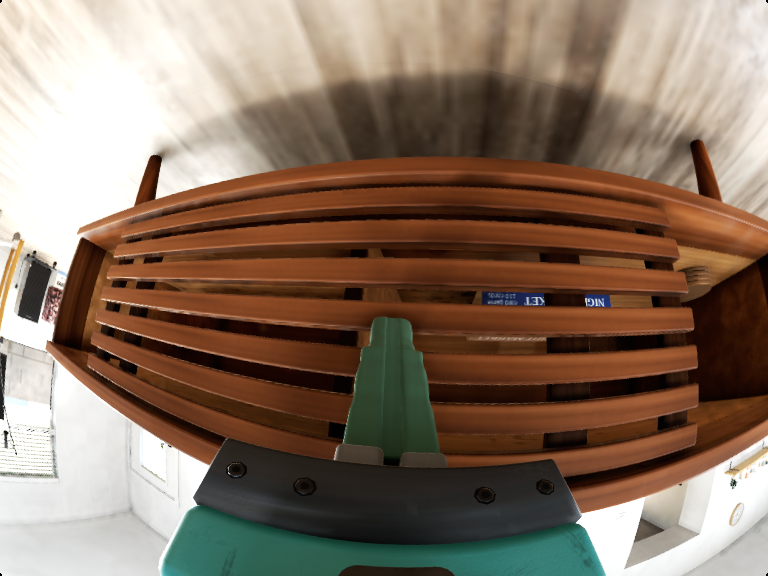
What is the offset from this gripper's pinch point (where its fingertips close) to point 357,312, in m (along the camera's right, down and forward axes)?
(-0.020, -0.010, 0.009)

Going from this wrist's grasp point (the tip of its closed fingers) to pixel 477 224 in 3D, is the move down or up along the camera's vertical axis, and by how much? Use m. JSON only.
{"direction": "up", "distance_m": 0.067}

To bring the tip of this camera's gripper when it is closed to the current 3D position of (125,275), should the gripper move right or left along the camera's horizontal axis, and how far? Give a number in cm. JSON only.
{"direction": "left", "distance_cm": 30.2}

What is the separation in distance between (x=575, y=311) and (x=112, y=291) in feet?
1.48

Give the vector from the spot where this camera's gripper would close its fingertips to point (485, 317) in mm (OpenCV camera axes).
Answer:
(55, -8, -6)

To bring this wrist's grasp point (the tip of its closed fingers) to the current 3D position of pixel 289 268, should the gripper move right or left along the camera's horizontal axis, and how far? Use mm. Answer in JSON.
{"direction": "left", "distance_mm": 70}

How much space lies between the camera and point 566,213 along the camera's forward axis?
0.17 metres

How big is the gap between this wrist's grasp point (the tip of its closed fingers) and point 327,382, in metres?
0.55

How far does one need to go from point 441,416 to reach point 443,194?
14.5 cm

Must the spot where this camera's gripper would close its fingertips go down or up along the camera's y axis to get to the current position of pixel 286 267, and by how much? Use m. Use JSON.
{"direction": "up", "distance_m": 0.039}

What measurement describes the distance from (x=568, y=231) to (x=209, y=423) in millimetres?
288

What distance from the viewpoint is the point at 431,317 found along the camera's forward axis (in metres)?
0.17

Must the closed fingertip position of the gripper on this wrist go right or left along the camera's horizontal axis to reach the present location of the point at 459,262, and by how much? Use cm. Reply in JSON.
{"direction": "right", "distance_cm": 4.3}

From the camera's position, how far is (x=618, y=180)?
0.16 m

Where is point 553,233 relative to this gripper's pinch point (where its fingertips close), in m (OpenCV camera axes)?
(0.111, -0.062, 0.003)

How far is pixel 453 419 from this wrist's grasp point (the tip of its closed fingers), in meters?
0.06

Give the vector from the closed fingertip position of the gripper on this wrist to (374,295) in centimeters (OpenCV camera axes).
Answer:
(-1.4, -1.7, 12.6)

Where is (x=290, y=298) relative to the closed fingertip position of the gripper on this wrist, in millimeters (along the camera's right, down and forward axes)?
(-67, -18, 20)

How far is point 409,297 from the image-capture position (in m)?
0.47

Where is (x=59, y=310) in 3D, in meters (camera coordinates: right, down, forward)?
(-0.570, 0.040, 0.270)
